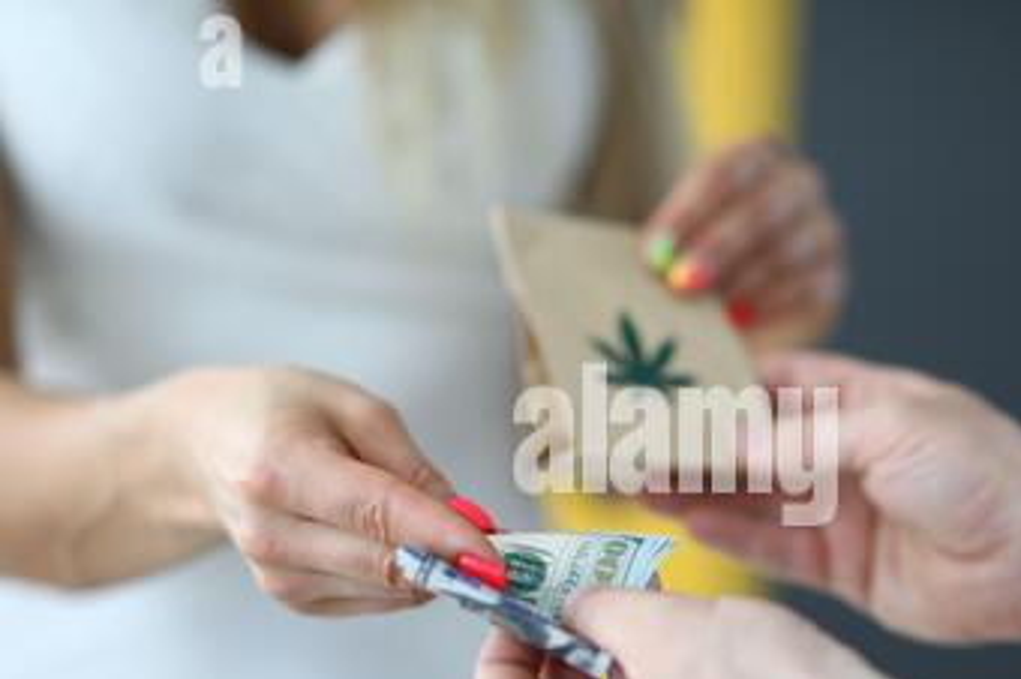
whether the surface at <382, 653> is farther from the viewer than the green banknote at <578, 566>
yep

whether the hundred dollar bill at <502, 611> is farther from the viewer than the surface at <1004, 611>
nope

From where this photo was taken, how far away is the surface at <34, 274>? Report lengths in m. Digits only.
1.28

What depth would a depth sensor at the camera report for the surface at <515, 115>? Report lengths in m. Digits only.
1.33

